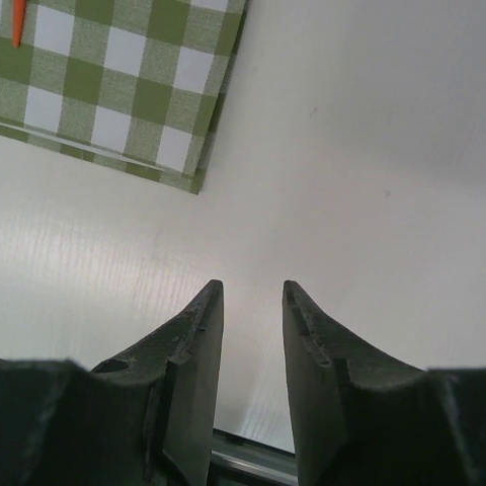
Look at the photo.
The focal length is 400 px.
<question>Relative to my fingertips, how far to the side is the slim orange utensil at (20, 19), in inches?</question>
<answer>5.9 inches to the left</answer>
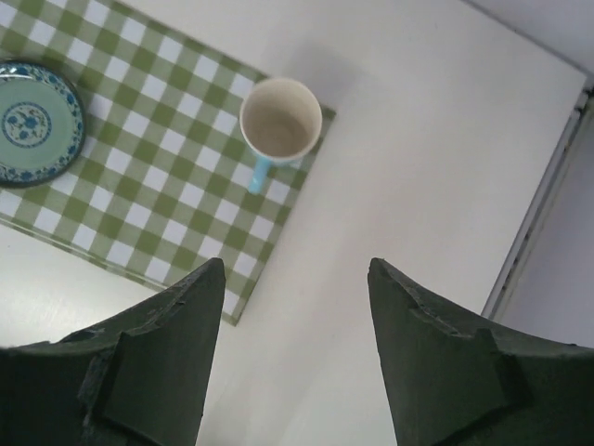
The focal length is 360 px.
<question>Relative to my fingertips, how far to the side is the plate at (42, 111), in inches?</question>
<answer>11.9 inches to the left</answer>
